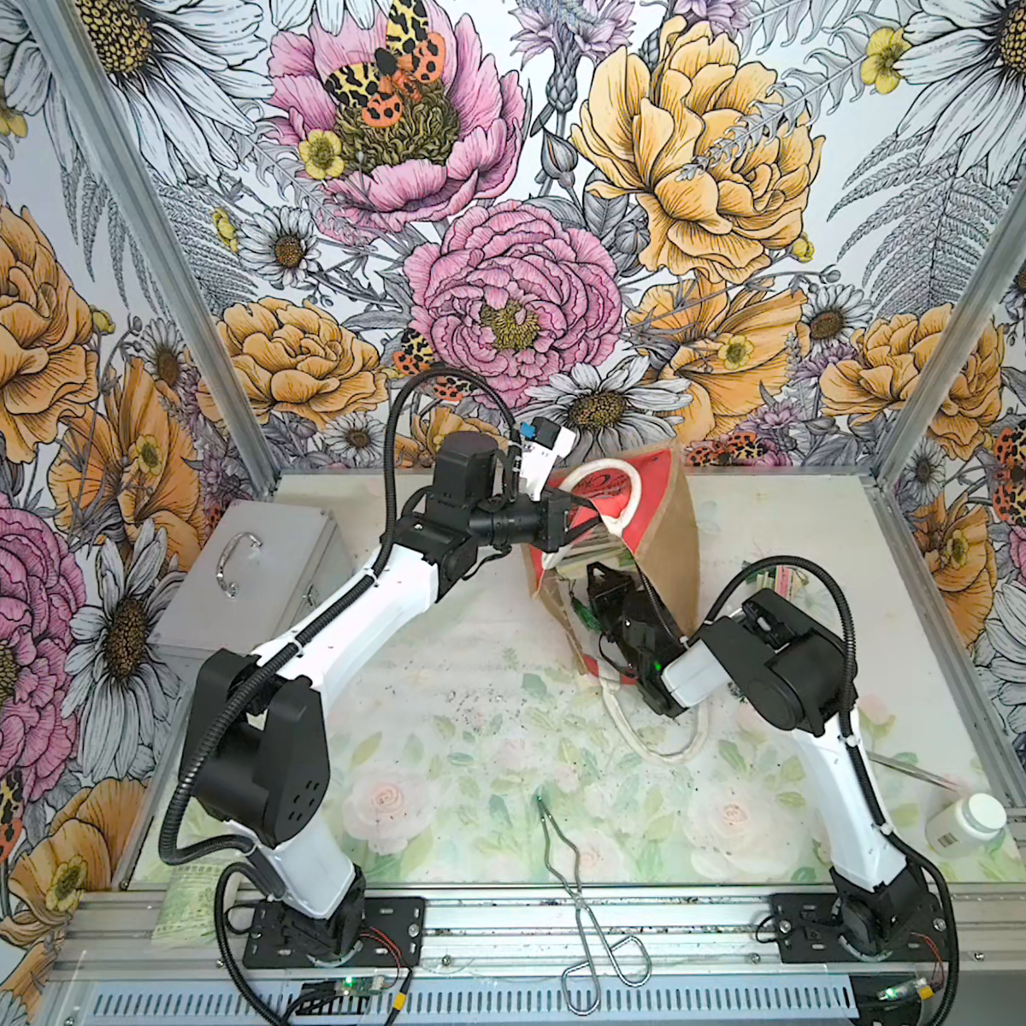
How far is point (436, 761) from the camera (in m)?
0.89
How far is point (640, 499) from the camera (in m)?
0.79
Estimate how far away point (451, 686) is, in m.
0.95
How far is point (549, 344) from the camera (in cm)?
106.5
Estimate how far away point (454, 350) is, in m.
1.07
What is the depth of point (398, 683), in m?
0.96
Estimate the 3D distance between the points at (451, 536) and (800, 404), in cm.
79.0
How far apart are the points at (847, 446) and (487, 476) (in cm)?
86.0
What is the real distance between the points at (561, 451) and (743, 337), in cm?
49.7
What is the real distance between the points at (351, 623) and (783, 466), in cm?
99.5
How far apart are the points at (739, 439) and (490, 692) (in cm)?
66.5
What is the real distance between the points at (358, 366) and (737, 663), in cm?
80.3
